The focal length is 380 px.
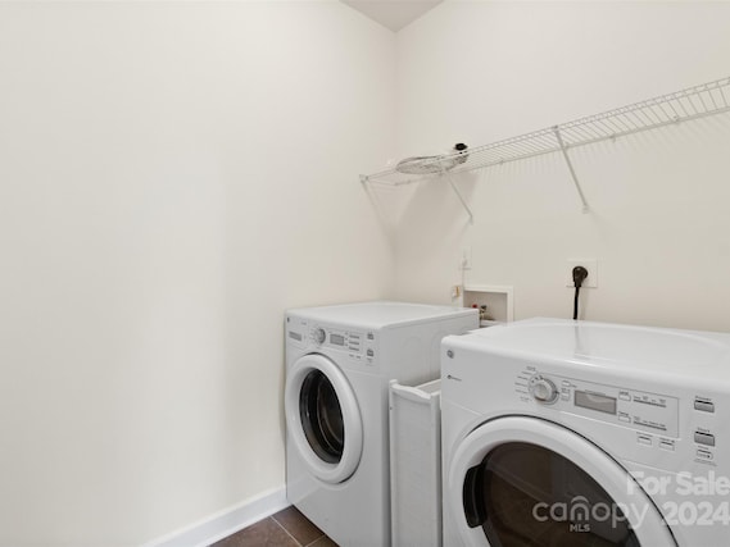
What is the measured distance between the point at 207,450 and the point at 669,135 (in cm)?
209

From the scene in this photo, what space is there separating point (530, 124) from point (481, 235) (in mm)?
526

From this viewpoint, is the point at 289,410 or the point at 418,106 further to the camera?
the point at 418,106

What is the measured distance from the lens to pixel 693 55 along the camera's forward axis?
130 centimetres

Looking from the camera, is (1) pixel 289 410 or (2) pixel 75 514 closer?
(2) pixel 75 514

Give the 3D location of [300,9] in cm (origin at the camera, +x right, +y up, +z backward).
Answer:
(-32, 131, -187)

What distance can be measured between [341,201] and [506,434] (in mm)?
1476

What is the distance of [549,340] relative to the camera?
107 centimetres

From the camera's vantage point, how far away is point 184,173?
149 centimetres

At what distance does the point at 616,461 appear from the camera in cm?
75

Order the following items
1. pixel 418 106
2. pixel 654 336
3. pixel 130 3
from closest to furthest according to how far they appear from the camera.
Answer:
pixel 654 336
pixel 130 3
pixel 418 106

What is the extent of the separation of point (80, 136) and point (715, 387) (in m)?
1.79

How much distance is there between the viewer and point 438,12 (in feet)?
6.85

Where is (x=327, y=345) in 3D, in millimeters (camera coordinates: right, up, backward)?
(-149, -283, -1491)

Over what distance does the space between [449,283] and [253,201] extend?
1077mm

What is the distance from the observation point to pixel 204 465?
1.53 m

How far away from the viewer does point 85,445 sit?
1261 mm

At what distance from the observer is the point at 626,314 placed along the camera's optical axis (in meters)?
1.45

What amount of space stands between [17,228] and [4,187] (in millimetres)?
127

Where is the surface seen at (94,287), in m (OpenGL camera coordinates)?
(-0.94, -0.05, -1.28)

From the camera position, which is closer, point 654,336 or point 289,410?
point 654,336

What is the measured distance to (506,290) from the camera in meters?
1.79

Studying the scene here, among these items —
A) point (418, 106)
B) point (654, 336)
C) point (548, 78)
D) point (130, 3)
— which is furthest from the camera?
point (418, 106)
